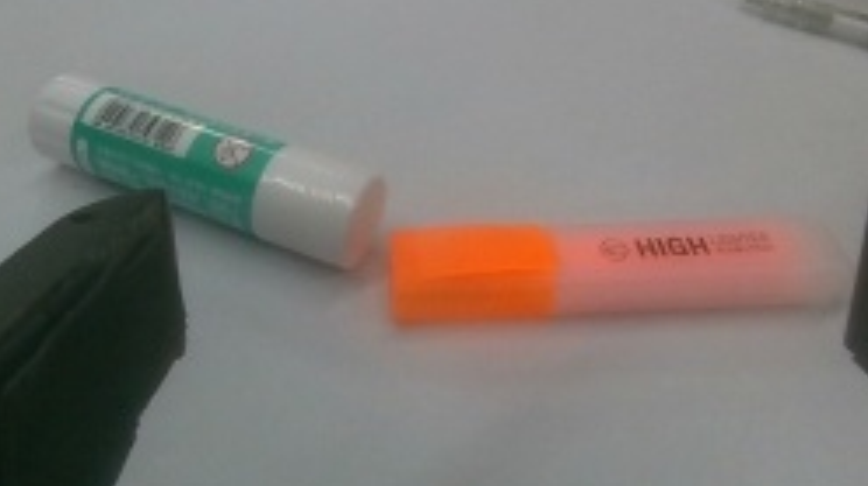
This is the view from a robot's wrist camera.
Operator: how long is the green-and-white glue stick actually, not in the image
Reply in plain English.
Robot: It's 9.9 centimetres long.
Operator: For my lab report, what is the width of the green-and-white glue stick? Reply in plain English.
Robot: Roughly 2.4 centimetres.
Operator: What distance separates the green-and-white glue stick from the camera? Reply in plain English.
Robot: That's 19.0 centimetres.
